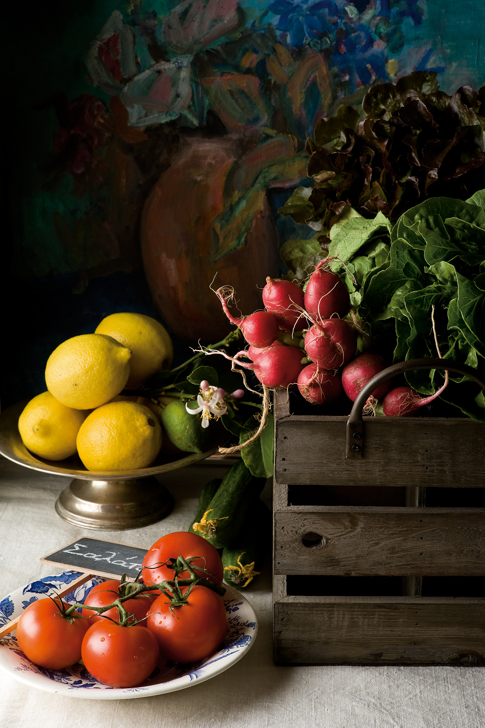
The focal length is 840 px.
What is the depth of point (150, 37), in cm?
88.3
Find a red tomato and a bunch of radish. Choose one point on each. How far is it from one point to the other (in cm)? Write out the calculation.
Red tomato: at (189, 625), depth: about 61.5 cm
Bunch of radish: at (317, 343), depth: about 66.2 cm
Offset in the image plane: about 22.9 cm
Depth offset = 66.2 - 61.5 = 4.7 cm
Total distance = sqrt(offset in the image plane^2 + depth offset^2) = sqrt(22.9^2 + 4.7^2) = 23.4 cm
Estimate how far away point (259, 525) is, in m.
0.799
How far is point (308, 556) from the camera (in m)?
0.648
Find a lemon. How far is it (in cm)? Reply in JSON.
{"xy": [87, 370], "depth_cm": 80.6}
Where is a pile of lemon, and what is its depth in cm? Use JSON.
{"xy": [98, 397], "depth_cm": 82.1}
